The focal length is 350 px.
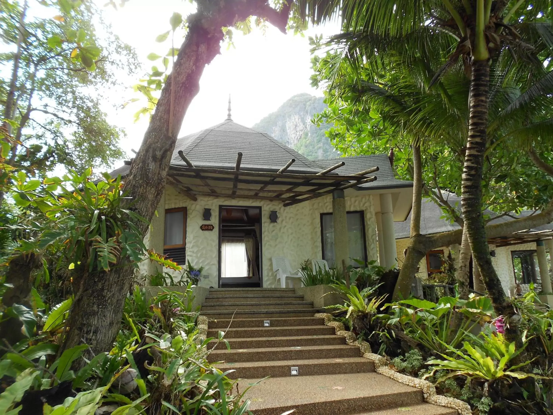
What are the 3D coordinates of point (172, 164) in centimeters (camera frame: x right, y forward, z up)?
(-204, 686, 84)

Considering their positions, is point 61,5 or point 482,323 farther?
point 482,323

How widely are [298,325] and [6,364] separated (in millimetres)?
4978

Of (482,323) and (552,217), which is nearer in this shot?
(482,323)

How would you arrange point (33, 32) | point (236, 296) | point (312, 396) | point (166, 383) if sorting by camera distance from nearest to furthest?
1. point (166, 383)
2. point (312, 396)
3. point (236, 296)
4. point (33, 32)

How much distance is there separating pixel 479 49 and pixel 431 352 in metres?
4.13

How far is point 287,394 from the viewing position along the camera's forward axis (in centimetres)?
390

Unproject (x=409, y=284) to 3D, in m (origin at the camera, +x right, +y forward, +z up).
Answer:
(2.53, 6.64, -1.47)

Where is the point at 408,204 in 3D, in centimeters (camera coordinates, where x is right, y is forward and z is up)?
(427, 1127, 9)

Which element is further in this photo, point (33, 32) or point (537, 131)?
point (33, 32)

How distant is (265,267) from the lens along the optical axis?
9305mm

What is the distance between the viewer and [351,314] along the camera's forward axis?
235 inches

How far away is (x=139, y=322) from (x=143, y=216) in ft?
8.37

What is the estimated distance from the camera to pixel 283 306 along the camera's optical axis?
7262mm

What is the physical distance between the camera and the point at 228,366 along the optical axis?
4582 mm

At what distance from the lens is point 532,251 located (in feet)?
56.3

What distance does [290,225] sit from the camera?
31.9 feet

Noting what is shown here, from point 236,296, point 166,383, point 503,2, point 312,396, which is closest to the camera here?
point 166,383

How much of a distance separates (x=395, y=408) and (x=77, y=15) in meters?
5.16

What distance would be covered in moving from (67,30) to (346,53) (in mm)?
4728

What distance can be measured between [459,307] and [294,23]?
542 cm

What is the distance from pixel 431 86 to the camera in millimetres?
5930

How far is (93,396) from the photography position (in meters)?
2.02
